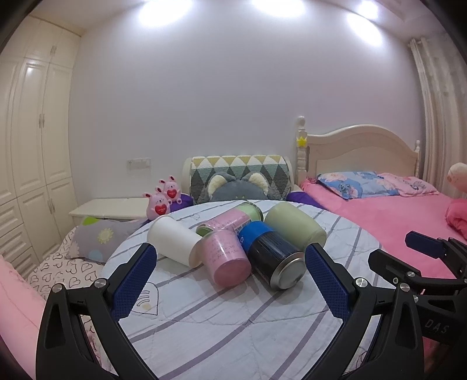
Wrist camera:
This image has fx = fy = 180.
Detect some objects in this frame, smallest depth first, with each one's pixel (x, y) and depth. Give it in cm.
1. black blue can: [281, 264], 19.9 cm
2. pink cup: [226, 261], 21.1 cm
3. white paper cup: [170, 239], 25.9 cm
4. light green cup: [297, 227], 27.5 cm
5. pink green can: [233, 219], 31.5 cm
6. pink pig figurine: [158, 205], 74.6 cm
7. gray plush pillow: [95, 240], 84.9 cm
8. pink pig figurine: [172, 191], 97.7 cm
9. blue floral pillow: [349, 185], 100.5 cm
10. gray plush pillow: [222, 186], 105.8 cm

